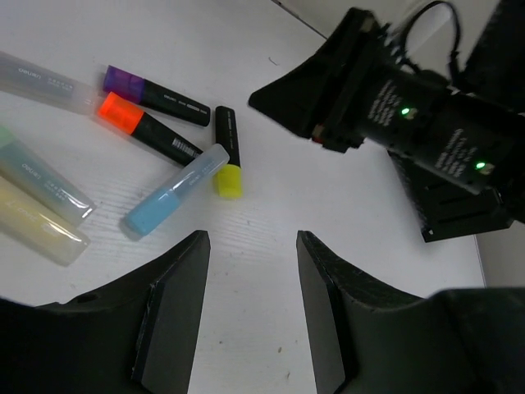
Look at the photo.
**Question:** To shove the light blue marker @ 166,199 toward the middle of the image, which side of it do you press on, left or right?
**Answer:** left

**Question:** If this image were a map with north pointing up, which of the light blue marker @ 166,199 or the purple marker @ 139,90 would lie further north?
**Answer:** the purple marker

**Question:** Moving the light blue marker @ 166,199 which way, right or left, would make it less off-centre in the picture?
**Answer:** right

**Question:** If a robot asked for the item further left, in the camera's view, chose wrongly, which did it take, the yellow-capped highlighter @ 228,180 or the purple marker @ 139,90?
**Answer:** the yellow-capped highlighter

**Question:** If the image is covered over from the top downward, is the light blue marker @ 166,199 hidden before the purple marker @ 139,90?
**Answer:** no

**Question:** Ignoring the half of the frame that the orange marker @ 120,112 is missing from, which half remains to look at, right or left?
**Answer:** left

